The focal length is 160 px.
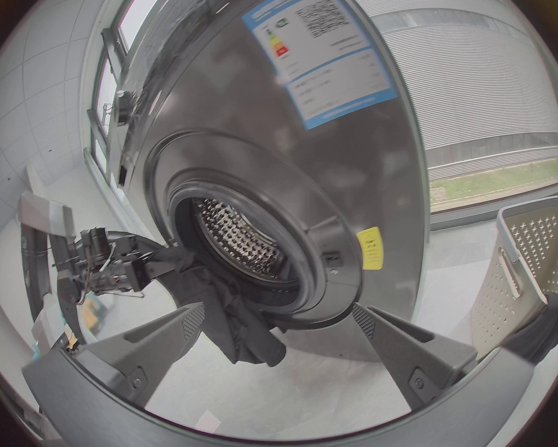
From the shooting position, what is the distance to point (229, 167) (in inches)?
6.48

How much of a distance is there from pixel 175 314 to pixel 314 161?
139 millimetres

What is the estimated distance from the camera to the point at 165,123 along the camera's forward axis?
0.484ft

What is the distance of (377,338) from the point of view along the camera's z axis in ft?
0.22

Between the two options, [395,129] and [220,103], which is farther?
[220,103]

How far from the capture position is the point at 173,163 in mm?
196

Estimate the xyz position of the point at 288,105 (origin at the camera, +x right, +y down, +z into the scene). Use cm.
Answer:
(0.7, -8.6, 10.1)

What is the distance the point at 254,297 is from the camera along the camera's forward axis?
1.249 feet

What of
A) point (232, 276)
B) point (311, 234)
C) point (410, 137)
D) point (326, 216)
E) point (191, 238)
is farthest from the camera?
point (232, 276)

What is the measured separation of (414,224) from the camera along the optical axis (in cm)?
11.2

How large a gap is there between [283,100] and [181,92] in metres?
0.11

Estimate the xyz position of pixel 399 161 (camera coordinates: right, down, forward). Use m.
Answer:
(0.086, -0.044, 0.093)

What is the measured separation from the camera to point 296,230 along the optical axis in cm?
18.4

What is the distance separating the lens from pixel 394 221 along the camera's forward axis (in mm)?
119

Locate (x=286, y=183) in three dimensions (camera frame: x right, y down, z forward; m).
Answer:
(0.007, -0.037, 0.148)

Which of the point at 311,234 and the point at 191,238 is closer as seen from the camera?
the point at 311,234

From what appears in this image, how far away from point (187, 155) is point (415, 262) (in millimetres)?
287

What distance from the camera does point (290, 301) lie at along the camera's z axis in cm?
31.9

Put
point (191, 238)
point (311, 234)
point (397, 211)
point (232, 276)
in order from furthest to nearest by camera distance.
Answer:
point (232, 276) > point (191, 238) > point (311, 234) > point (397, 211)

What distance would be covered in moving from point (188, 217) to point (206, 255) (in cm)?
11.9

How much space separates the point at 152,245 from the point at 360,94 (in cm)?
45.5

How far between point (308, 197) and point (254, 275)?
1.188ft

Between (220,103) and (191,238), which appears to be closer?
(220,103)
